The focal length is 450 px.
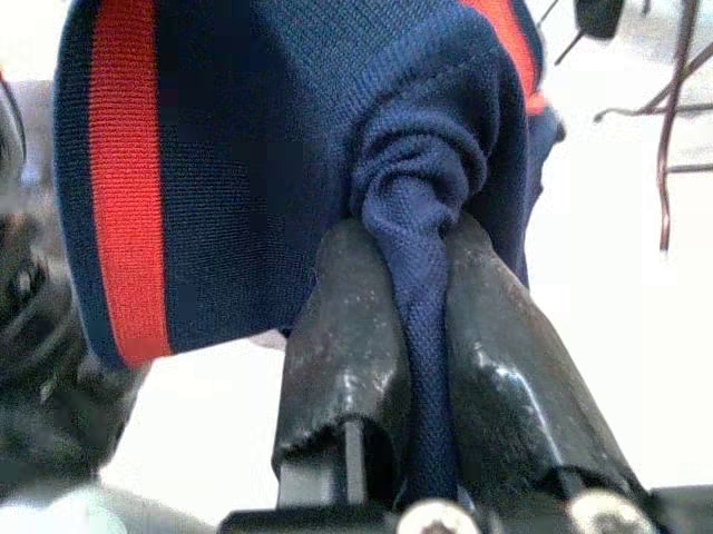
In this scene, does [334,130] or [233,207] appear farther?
[233,207]

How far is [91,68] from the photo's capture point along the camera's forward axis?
0.079 meters

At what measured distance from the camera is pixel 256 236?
0.107 m

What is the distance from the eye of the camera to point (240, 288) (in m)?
0.110

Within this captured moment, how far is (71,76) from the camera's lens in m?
0.079

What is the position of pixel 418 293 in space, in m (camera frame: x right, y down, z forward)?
(0.008, 0.004, 0.063)

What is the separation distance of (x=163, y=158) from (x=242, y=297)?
0.125ft

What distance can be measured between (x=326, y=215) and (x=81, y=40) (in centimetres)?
5.3

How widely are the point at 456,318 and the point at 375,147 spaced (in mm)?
33

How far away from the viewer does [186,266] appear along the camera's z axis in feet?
0.330

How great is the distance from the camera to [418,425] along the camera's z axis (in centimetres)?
6.1

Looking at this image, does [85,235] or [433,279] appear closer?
[433,279]

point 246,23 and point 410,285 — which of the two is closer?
point 410,285

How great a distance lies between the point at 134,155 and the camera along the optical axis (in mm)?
87

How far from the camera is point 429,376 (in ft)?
0.201

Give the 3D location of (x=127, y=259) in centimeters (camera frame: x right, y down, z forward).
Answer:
(-4.9, -0.1, 9.5)

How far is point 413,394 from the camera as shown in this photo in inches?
2.41

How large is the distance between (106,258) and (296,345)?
0.183 feet

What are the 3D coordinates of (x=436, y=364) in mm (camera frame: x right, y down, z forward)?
(11, 14, 61)

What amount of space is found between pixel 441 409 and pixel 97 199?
76 mm

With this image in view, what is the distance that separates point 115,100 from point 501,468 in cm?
8.8
